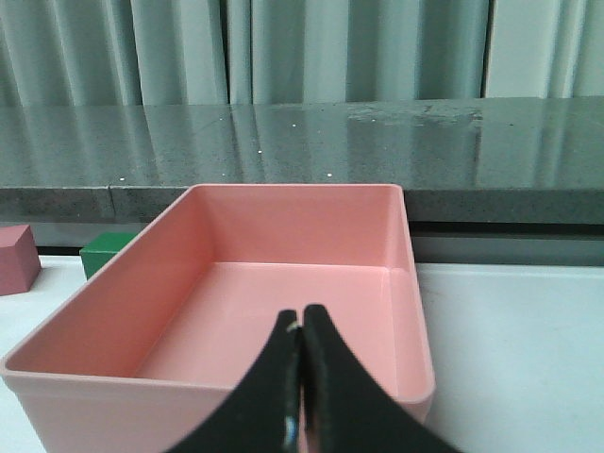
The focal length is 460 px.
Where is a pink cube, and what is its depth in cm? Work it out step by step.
Location: (20, 260)
Edge pixels: (20, 226), (20, 292)
Apparent span = 292 − 226 = 66 px
Actual span ≈ 7.6 cm
Distance from the camera = focal length × actual span ÷ apparent span = 460 × 7.6 ÷ 66 = 53.0 cm
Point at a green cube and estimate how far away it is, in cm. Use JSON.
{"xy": [108, 244], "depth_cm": 51.8}
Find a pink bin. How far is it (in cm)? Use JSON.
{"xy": [145, 349], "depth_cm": 40.6}
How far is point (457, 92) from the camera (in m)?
1.04
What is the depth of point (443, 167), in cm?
56.7
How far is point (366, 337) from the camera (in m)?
0.41
